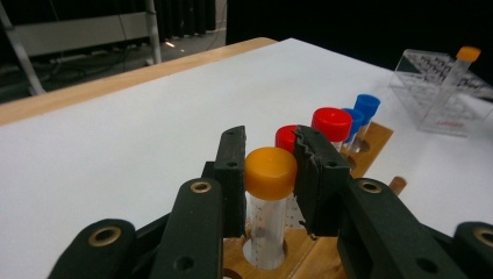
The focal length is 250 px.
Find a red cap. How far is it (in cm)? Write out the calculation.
Location: (330, 120)
Edges: (312, 120), (349, 127)
Size in pixels = √((349 - 312)² + (127 - 120)²) = 38 px
Actual size ≈ 2.0 cm
Depth = focal length × actual size / size in pixels = 250 × 2.0 / 38 = 13.2 cm
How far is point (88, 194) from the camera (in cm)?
24.1
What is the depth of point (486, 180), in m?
0.310
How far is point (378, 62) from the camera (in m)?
1.123
